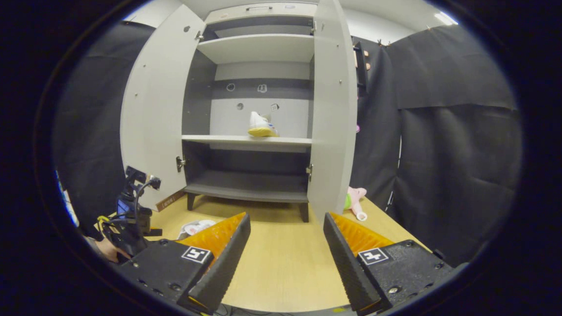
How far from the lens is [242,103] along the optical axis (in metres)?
0.706

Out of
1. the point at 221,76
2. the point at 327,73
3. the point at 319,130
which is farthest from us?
the point at 221,76

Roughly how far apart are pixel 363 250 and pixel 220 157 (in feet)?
2.567

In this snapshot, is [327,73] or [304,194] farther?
[304,194]

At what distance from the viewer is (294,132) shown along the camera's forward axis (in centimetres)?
73.1

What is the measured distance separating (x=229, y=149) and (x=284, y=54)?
1.921 ft

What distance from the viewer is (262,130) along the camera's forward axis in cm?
44.0

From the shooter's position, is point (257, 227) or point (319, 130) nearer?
point (319, 130)

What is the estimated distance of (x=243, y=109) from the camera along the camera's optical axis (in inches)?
28.04

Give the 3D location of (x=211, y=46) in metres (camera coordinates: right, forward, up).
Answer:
(-0.292, 0.438, 0.515)

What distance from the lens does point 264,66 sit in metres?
0.659

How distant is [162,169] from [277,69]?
2.279 ft

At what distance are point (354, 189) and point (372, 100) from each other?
0.680 meters

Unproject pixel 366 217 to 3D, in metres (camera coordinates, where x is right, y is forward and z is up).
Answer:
(0.333, 0.513, -0.267)

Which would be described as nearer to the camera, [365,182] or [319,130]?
[319,130]

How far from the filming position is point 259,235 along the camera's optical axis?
43.8cm

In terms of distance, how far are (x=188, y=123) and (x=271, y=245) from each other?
0.567 meters

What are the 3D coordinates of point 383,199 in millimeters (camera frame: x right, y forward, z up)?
(796, 1007, -381)

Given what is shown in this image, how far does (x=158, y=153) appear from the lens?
0.371m

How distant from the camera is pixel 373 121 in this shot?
0.895 m

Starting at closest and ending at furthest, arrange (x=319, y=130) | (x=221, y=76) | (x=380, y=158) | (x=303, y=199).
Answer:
(x=319, y=130)
(x=303, y=199)
(x=221, y=76)
(x=380, y=158)

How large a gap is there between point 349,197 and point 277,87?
2.182ft

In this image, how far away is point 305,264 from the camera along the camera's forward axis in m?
0.316
